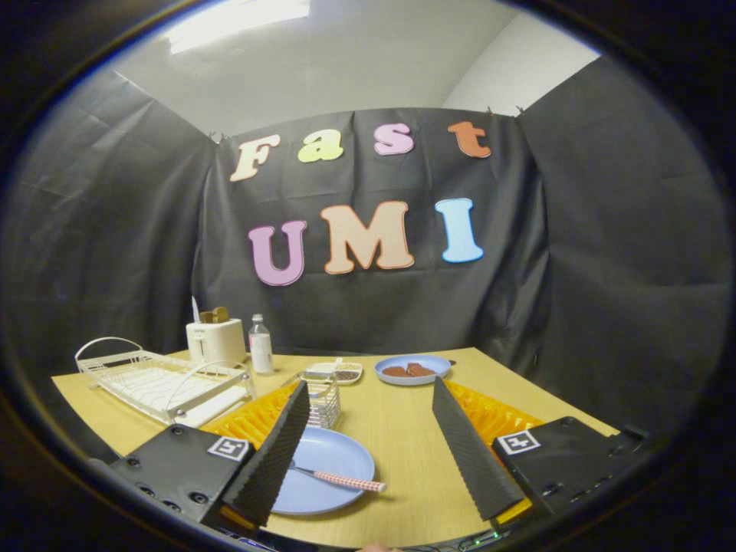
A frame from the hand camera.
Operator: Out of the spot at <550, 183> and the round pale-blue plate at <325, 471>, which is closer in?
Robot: the round pale-blue plate at <325, 471>
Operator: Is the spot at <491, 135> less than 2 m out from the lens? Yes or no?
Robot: yes
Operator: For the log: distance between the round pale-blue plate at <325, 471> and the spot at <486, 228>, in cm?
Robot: roughly 103.7 cm
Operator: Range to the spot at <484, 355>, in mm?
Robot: roughly 683 mm
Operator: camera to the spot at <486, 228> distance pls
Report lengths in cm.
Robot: roughly 93.9 cm
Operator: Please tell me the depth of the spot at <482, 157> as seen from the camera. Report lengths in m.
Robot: roughly 0.989 m
